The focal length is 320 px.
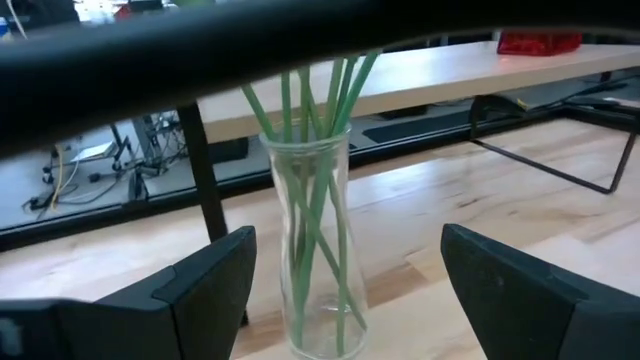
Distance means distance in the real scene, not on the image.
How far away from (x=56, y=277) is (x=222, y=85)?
36.1 centimetres

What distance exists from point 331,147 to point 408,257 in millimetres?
171

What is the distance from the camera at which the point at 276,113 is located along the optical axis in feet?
0.584

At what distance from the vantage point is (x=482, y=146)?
49.6cm

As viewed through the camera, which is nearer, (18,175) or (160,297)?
(160,297)

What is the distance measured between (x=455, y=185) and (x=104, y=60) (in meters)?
0.404

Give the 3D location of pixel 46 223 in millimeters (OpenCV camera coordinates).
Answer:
(-301, 44, 349)

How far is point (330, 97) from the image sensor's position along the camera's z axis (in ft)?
0.503

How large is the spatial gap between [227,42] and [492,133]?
1.921 ft

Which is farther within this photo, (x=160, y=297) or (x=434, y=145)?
(x=434, y=145)

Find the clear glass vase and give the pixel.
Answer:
[319,249]

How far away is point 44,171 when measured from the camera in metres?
2.794

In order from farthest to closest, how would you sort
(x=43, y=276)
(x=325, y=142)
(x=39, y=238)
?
(x=39, y=238) → (x=43, y=276) → (x=325, y=142)

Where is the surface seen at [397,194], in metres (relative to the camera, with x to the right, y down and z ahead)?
(0.090, 0.014, 0.386)

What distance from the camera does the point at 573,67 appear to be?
0.254 m

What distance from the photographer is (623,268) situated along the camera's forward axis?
0.253 metres

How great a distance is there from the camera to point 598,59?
0.263 metres

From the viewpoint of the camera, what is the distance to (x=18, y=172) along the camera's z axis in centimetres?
280.2
